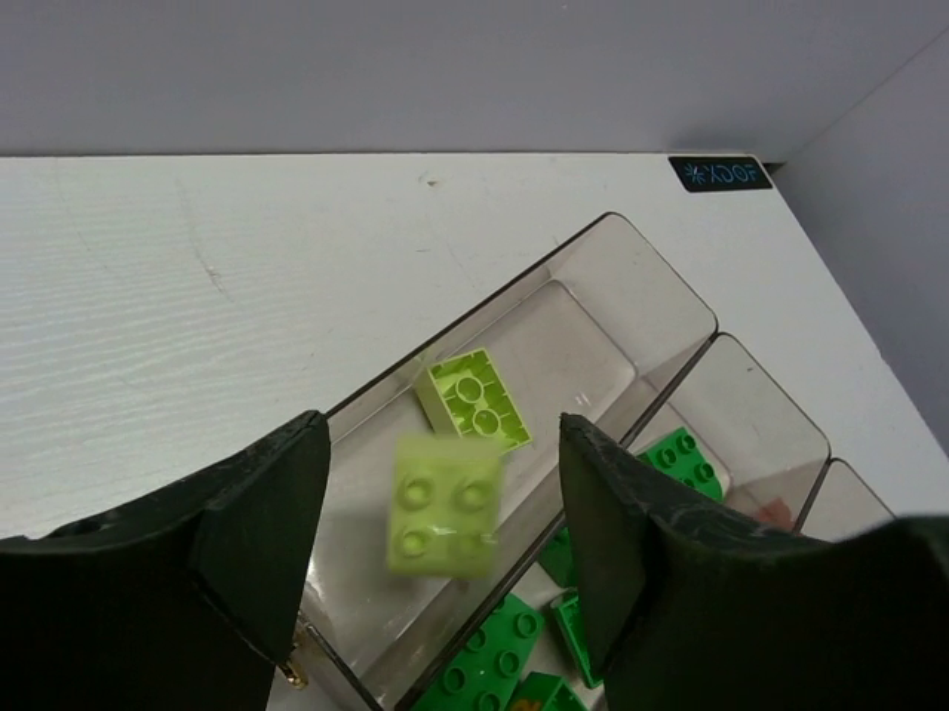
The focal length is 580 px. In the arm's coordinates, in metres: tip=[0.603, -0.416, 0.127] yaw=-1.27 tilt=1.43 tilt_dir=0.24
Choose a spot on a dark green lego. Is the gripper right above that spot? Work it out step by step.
Dark green lego: at (673, 455)
Where the gripper would land: (346, 523)
Offset right in the picture ≈ 0.148 m
Offset up in the picture ≈ 0.043 m
Picture right, in the arm's axes = (cos(yaw), sin(yaw)) = (cos(-1.27), sin(-1.27)) = (0.296, -0.955)
Picture up, in the arm's axes = (-sin(yaw), cos(yaw)) = (0.955, 0.296)
Move = offset right * picture right + offset up * picture up = 0.148 * (0.296, -0.955) + 0.043 * (0.955, 0.296) = (0.085, -0.129) m
New position = tip + move = (0.603, -0.416) + (0.085, -0.129) = (0.688, -0.545) m
Distance to move = sqrt(0.085^2 + (-0.129)^2) = 0.154 m
Lined up (within 0.02 m)? 0.154 >= 0.02, so no
